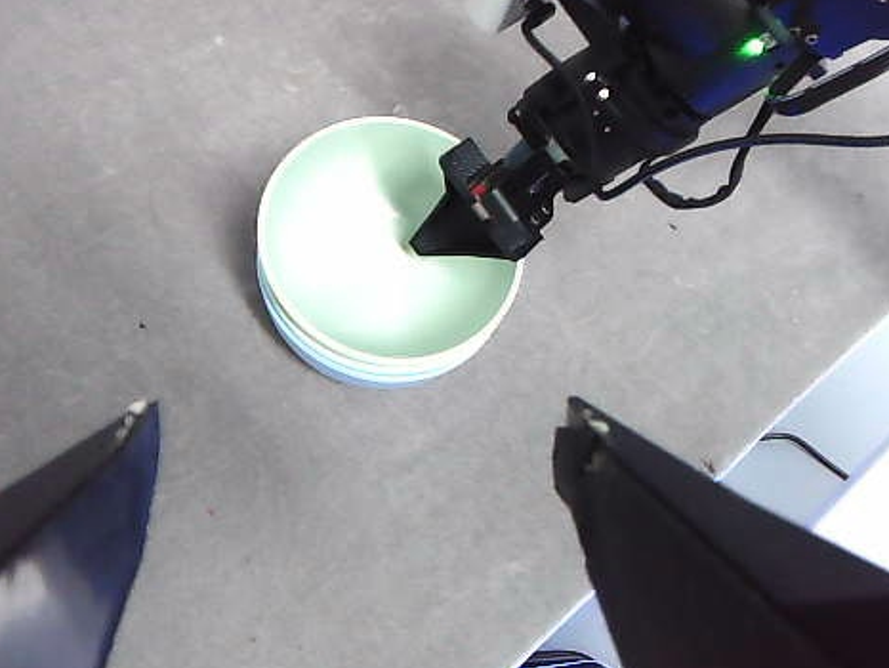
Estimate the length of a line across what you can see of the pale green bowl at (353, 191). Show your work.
Real size ~ 14.6 cm
Edge pixels: (320, 133), (441, 369)
Size in the image = sqrt((441 - 320)**2 + (369 - 133)**2) = 265 px
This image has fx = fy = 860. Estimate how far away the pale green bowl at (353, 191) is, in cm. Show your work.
Depth = focal length * real size / size in the image = 860 * 14.6 / 265 = 47.4 cm
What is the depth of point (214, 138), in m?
0.557
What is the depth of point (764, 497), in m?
1.353
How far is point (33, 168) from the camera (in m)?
0.523
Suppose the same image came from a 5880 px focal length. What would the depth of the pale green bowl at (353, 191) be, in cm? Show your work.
Depth = focal length * real size / size in the image = 5880 * 14.6 / 265 = 324.0 cm
